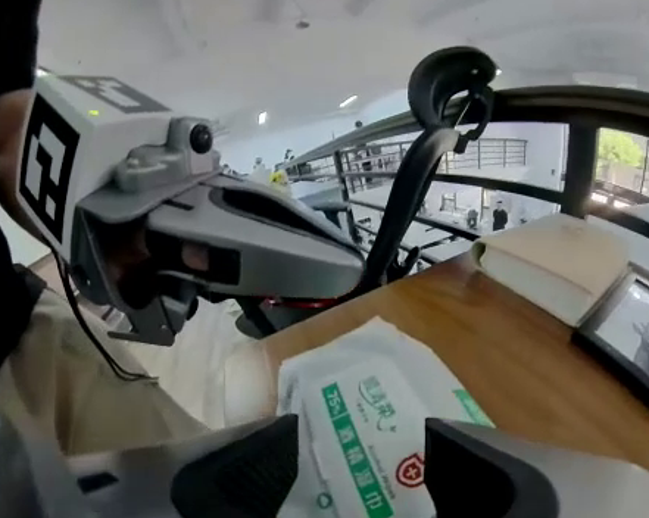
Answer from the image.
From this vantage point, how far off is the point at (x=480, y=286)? 22.7 centimeters
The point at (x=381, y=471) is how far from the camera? 7.3 centimeters
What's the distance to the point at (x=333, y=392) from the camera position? 12.0 centimeters
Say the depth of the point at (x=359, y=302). 26.7 centimeters
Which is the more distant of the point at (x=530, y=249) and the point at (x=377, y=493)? the point at (x=530, y=249)
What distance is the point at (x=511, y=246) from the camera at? 20.9 centimeters
